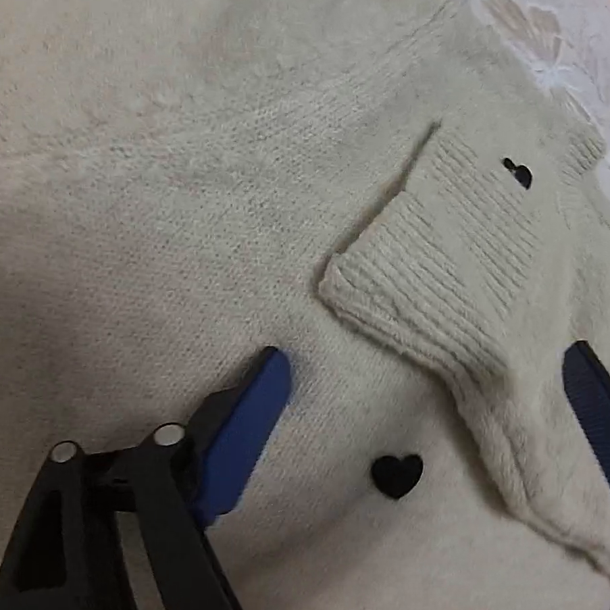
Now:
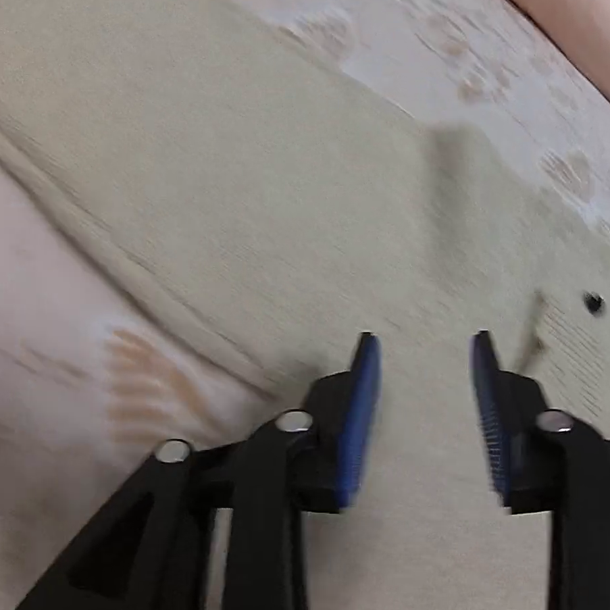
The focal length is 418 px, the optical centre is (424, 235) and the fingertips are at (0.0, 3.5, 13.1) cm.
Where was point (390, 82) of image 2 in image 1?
out of view
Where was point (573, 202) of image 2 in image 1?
[522, 54]
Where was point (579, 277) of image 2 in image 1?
[503, 131]
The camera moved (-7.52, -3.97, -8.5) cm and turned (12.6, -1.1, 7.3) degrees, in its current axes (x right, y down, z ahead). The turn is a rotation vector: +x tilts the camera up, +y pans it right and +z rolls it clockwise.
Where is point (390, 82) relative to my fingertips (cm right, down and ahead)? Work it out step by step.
Match in image 1: out of view, so can't triangulate
Depth ~ 26.3 cm
Right of the camera ~ -2.3 cm
Down from the camera ~ -10.1 cm
Offset = (right, down, depth) - fingertips = (-2.3, -10.1, 26.3) - (0.0, 3.5, 13.1) = (-2.3, -13.6, 13.2) cm
Between the fingers? no
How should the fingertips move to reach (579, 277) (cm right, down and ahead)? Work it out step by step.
Match in image 1: (503, 131)
Lens distortion: too large to triangulate
Depth ~ 29.9 cm
Right of the camera ~ 11.7 cm
Down from the camera ~ 3.2 cm
Offset = (right, down, depth) - fingertips = (11.7, 3.2, 29.9) - (0.0, 3.5, 13.1) = (11.7, -0.3, 16.8) cm
Between the fingers? no
